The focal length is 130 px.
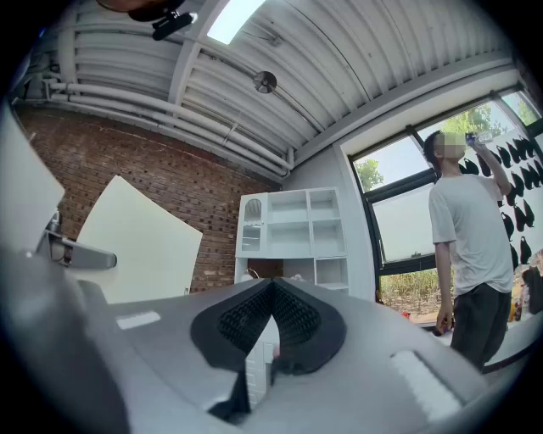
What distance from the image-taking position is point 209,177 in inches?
53.72

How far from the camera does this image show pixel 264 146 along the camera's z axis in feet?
5.858

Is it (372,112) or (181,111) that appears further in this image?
(372,112)

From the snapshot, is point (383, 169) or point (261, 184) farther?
point (261, 184)

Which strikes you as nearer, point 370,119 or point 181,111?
point 181,111

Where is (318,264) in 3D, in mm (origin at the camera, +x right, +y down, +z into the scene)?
(483, 535, 1280)

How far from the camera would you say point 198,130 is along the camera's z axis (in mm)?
1110

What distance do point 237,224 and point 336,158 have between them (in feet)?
4.820

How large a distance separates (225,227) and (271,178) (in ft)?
3.599

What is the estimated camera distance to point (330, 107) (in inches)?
46.88

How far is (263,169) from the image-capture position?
1.807 meters

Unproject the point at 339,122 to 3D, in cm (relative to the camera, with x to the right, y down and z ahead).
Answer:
(85.1, -119.7, 132.4)

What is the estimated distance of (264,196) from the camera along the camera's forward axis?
1.249m

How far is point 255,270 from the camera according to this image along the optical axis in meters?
1.434

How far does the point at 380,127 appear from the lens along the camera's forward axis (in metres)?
1.052

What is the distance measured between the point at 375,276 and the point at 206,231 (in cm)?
179.0

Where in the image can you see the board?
(137, 241)

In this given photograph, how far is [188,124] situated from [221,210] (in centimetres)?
102.5
